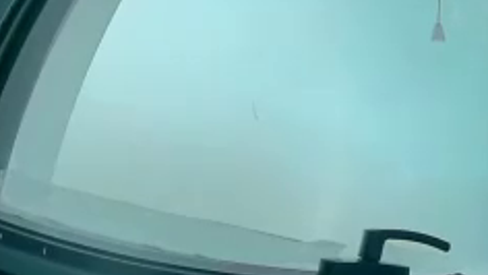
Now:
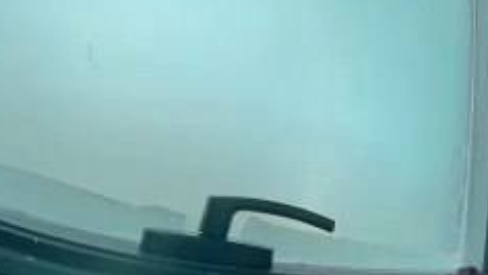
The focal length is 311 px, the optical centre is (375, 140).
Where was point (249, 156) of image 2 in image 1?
[380, 194]
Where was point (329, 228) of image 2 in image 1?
[446, 249]
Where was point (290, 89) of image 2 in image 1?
[403, 138]
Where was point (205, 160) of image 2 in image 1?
[351, 200]
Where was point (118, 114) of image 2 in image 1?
[284, 166]
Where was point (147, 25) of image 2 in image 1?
[298, 87]
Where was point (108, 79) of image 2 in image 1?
[272, 136]
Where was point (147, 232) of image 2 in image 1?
[325, 263]
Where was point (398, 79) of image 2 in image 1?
[472, 122]
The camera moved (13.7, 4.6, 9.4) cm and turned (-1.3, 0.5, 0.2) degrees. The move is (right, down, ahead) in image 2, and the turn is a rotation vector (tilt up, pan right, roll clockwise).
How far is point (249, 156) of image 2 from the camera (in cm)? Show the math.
Same point in image 1: (380, 194)
Lens distortion: too large to triangulate
Depth by eye ≈ 31.7 cm
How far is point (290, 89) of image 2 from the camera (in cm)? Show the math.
Same point in image 1: (403, 138)
Lens distortion: small
Corrected for the turn = (403, 138) rotated by (1.3, -0.5, -0.2) degrees = (400, 131)
Shift in x = 400 - 290 = 110 px
Pixels from centre = 400 - 375 = 25 px
Depth = (focal length × move right - pixels from centre × move ahead) / shift = (311 × 13.7 - 25 × 9.4) / 110 = (4260.7 - 235) / 110 = 4025.7 / 110 = 36.6 cm
